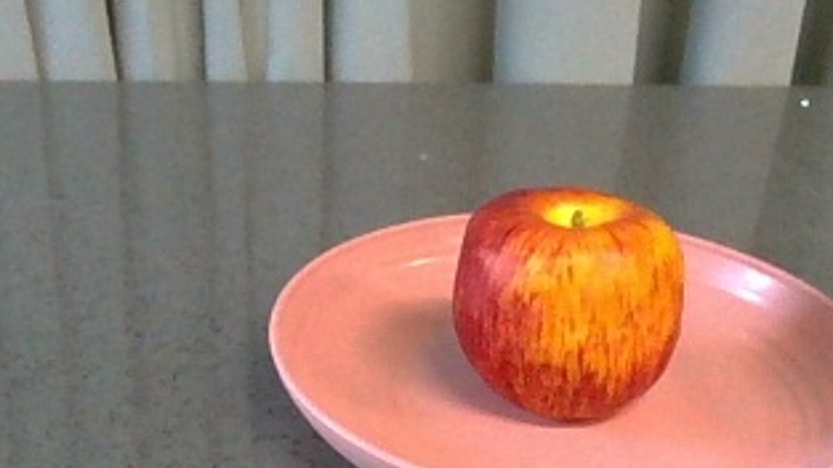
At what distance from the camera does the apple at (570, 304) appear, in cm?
30.2 centimetres
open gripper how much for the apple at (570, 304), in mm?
68 millimetres
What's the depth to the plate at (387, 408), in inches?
13.5 inches
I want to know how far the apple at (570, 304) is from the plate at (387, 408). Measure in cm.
7.1 centimetres
